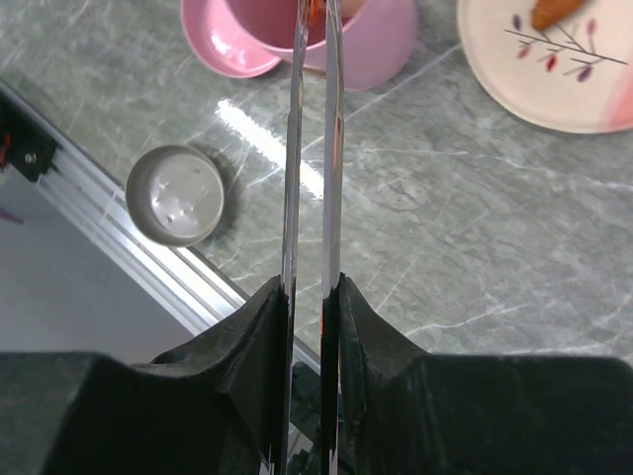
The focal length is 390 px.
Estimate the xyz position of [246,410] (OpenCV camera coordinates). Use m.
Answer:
(-0.015, 0.034, 0.075)

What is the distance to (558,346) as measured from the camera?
35.9 cm

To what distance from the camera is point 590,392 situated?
0.104 ft

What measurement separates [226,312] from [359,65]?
317 mm

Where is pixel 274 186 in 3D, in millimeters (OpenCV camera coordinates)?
(-53, -52, 414)

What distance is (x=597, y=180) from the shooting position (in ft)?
1.057

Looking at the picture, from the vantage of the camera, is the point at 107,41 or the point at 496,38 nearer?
the point at 496,38

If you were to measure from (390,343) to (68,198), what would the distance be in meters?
0.552

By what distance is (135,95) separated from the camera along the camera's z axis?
0.445 m

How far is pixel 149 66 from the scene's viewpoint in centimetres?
43.2

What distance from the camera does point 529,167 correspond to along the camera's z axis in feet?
1.103

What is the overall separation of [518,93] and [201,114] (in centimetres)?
31.4

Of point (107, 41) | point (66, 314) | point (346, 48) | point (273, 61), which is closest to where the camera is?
point (346, 48)

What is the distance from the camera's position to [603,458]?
0.094ft

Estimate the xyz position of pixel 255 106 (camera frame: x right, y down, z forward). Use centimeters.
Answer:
(-7.1, -13.4, 40.3)

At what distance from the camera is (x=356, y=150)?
38.1cm

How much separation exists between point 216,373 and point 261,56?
1.256ft

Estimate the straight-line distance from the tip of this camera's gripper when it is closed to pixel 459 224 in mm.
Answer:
254

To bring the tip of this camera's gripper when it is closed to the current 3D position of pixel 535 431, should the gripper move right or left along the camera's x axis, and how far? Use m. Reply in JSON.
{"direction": "right", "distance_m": 0.022}

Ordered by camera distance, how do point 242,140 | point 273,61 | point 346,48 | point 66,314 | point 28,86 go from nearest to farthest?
point 346,48, point 273,61, point 242,140, point 28,86, point 66,314

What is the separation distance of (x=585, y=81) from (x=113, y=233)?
20.72 inches

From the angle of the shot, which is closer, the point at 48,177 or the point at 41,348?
the point at 48,177

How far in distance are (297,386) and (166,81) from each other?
375mm

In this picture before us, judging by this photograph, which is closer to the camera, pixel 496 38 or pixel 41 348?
pixel 496 38

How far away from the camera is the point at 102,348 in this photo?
0.547 meters

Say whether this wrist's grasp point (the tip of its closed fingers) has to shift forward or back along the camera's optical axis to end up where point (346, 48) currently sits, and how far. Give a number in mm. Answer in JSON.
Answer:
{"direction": "forward", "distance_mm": 88}

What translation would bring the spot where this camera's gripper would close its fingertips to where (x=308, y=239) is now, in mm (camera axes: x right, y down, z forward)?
(-12, -14, 265)
